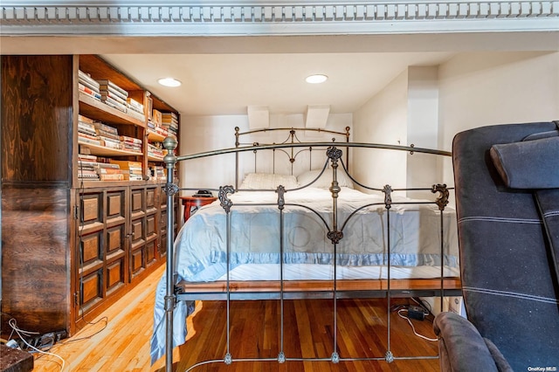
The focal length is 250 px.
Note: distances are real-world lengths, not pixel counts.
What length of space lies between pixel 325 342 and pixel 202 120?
3.19m

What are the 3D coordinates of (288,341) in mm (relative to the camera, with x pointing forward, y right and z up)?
(1557, 56, -955)

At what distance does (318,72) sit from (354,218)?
4.98 ft

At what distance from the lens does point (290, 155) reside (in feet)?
12.0

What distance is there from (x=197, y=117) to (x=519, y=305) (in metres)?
3.76

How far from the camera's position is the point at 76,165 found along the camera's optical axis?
1649 mm

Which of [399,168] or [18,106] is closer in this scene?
[18,106]

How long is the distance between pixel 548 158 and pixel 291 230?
0.91 m

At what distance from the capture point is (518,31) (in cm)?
102

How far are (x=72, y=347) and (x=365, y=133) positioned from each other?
320 cm

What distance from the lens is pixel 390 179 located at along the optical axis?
240 cm

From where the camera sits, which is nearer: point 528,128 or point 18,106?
point 528,128

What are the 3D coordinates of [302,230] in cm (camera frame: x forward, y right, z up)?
(123, 11, -22)

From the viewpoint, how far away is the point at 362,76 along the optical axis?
90.5 inches

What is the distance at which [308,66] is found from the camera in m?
2.10

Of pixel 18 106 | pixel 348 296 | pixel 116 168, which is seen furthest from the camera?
pixel 116 168

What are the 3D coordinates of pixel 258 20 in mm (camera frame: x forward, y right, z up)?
(1006, -85, 655)

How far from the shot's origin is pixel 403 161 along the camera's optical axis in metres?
2.15

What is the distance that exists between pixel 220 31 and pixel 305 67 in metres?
1.23

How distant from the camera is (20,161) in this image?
159 cm

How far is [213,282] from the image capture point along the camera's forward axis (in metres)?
1.22

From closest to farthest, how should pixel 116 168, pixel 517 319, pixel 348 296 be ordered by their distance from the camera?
pixel 517 319
pixel 348 296
pixel 116 168
